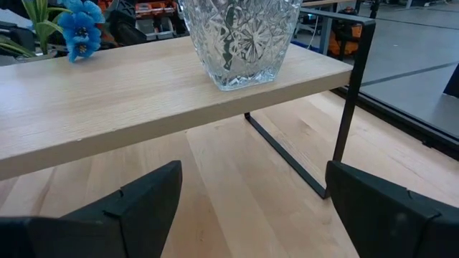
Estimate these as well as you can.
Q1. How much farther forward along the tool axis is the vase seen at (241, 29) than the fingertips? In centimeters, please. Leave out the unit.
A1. 4.7

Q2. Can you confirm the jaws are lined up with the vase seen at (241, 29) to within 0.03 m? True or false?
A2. false

